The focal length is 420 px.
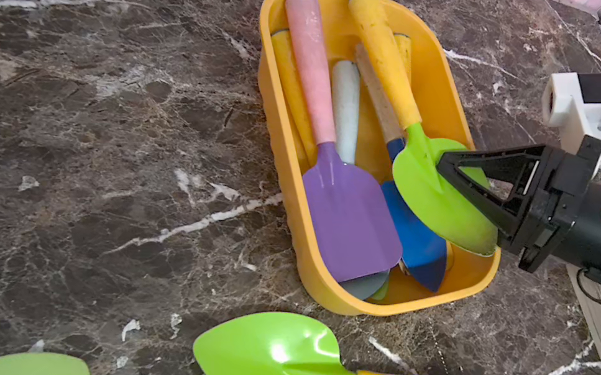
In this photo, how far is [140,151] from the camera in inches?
12.96

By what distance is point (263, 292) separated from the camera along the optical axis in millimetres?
310

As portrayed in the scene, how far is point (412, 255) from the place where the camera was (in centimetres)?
33.1

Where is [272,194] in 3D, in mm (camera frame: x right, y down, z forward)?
(-19, 8, 344)

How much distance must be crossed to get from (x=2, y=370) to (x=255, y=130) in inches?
8.38

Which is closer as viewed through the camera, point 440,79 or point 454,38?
point 440,79

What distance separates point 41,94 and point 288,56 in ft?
0.531

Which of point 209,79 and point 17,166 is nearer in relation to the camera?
point 17,166

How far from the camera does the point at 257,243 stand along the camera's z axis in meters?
0.324

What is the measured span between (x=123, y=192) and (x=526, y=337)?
14.18 inches

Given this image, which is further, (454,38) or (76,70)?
(454,38)

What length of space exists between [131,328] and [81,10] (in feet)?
0.716

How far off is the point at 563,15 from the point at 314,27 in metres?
0.510

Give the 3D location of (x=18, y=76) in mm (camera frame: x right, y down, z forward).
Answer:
(-172, -61, 327)

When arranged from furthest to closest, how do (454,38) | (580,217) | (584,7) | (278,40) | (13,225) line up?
(584,7)
(454,38)
(278,40)
(13,225)
(580,217)

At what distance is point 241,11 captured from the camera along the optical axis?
40.9 centimetres

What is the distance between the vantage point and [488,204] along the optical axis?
279 mm

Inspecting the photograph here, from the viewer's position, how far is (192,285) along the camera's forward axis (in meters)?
0.300

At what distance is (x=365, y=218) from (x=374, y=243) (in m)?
0.019

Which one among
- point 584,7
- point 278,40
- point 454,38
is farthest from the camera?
point 584,7

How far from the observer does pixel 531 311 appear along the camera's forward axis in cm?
37.4

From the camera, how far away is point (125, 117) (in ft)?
1.104

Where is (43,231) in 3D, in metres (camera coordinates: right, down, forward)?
(-0.149, 0.029, 0.291)
